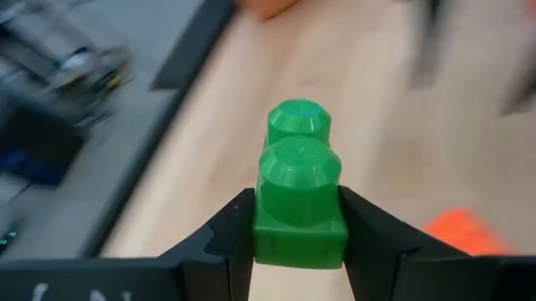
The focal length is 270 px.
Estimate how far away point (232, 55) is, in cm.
45.0
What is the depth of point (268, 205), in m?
0.084
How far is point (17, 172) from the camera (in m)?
1.636
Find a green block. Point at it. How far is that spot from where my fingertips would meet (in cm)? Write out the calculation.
Where the fingertips would meet: at (295, 200), depth: about 11.0 cm
Green block: at (298, 181), depth: about 7.8 cm
Forward = object depth - fingertip depth = 7.8 - 11.0 = -3.2 cm
Right of the fingertips: about -0.2 cm
Down from the fingertips: about -1.1 cm
Straight-line distance = sqrt(forward^2 + right^2 + down^2) = sqrt((-3.2)^2 + (-0.2)^2 + (-1.1)^2) = 3.4 cm
